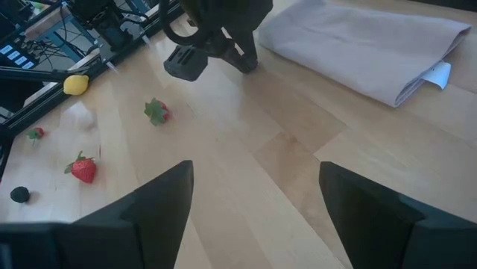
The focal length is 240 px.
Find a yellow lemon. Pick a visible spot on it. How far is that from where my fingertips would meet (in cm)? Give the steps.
Where the fingertips would meet: at (260, 176), depth: about 10.9 cm
Yellow lemon: at (75, 85), depth: about 56.0 cm
Forward = object depth - fingertip depth = 56.0 - 10.9 = 45.1 cm
Right of the fingertips: about -38.7 cm
Down from the fingertips: about -13.3 cm
Total distance = sqrt(forward^2 + right^2 + down^2) = sqrt(45.1^2 + (-38.7)^2 + (-13.3)^2) = 60.9 cm
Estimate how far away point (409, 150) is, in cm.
20.9
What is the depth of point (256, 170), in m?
0.261
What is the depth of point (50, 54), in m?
1.686
